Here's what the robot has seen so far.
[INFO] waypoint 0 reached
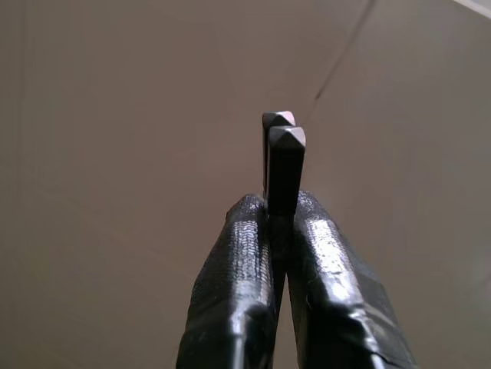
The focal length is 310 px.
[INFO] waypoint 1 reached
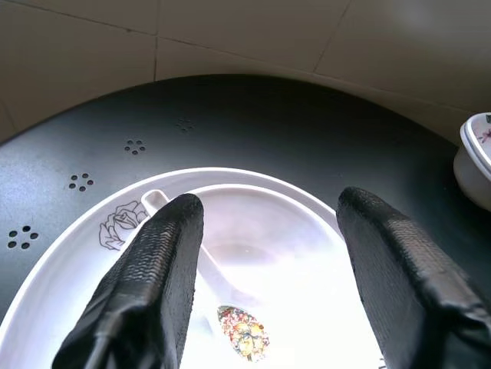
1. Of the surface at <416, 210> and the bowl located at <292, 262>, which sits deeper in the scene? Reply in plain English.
In terms of distance to the camera, between the surface at <416, 210> and the bowl located at <292, 262> the larger belongs to the surface at <416, 210>.
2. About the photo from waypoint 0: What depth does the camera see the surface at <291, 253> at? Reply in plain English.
Along the camera's viewing axis, the surface at <291, 253> is 78 millimeters out.
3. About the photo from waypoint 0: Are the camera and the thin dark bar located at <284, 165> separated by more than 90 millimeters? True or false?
false
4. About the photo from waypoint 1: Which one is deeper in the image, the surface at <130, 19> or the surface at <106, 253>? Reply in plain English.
In terms of distance to the camera, between the surface at <106, 253> and the surface at <130, 19> the larger belongs to the surface at <130, 19>.
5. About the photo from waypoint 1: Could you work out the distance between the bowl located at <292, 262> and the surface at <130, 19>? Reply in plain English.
The distance of the bowl located at <292, 262> from the surface at <130, 19> is about 312 millimeters.
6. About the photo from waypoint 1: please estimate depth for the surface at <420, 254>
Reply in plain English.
From the look of it, the surface at <420, 254> is 62 millimeters from the camera.
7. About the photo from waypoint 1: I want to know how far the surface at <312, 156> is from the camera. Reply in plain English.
The distance from the camera to the surface at <312, 156> comes out to 307 millimeters.
